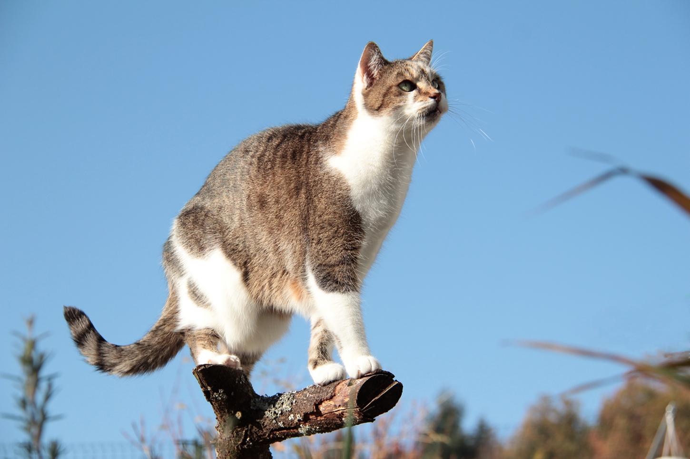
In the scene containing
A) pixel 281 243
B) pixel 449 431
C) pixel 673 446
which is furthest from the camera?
pixel 449 431

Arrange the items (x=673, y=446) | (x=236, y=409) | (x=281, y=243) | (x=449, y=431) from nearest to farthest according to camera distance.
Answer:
(x=236, y=409), (x=281, y=243), (x=673, y=446), (x=449, y=431)

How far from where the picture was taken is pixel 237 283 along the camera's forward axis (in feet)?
8.48

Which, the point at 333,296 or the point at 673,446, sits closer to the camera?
the point at 333,296

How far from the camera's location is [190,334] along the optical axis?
2.65m

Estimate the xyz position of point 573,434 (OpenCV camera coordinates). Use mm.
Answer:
(3032, 2716, 7254)

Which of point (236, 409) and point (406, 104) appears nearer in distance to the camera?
point (236, 409)

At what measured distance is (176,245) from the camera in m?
2.78

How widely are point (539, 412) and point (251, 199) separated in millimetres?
6639

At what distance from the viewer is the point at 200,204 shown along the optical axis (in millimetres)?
2818

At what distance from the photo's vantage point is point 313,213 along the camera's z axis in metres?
2.46

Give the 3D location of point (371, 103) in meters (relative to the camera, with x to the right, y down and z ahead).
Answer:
(0.13, -0.61, 2.64)

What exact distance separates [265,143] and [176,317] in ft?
3.35

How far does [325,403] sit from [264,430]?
13.4 inches

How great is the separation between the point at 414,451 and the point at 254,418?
2.36 meters

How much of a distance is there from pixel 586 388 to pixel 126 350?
96.8 inches

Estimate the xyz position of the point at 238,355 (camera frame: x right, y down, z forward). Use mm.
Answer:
(-529, 626, 2709)

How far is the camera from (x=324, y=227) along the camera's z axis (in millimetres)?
2402

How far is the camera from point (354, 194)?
8.04ft

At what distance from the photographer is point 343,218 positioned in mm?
2408

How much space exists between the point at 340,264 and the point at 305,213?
30cm

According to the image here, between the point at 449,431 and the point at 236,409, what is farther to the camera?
the point at 449,431

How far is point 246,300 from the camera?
8.53 feet
